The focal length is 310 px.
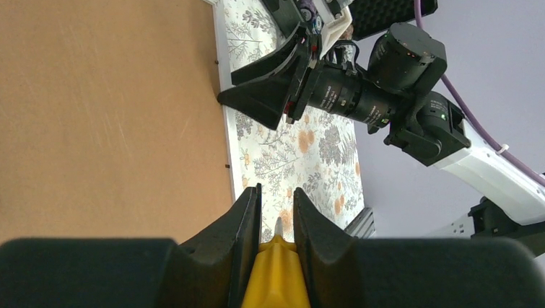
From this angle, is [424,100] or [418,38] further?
[424,100]

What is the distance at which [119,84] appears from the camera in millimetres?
265

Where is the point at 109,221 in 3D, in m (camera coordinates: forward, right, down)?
(0.248, -0.129, 0.053)

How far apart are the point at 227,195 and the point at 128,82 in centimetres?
16.8

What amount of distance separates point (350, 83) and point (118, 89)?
0.24 meters

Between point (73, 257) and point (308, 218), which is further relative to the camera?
point (308, 218)

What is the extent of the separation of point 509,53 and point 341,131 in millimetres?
463

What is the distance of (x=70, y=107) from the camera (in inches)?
9.05

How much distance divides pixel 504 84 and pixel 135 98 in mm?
886

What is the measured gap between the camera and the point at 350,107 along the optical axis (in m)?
0.36

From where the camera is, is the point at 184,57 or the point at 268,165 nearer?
the point at 184,57

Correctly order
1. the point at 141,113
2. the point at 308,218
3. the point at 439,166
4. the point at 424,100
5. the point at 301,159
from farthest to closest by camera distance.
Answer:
1. the point at 301,159
2. the point at 439,166
3. the point at 424,100
4. the point at 141,113
5. the point at 308,218

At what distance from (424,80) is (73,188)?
0.34m

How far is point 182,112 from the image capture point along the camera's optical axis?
323 millimetres

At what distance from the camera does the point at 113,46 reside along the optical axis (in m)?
0.26

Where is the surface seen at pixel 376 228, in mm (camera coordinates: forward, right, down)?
(1031, 349, 249)

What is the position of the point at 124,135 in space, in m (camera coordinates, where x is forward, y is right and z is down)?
(0.265, -0.125, -0.016)

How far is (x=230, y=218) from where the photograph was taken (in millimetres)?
101

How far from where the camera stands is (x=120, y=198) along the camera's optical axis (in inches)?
10.12

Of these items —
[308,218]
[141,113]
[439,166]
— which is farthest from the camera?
[439,166]

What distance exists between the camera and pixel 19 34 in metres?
0.21

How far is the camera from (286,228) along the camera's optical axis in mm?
528

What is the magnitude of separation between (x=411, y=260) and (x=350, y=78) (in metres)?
0.34
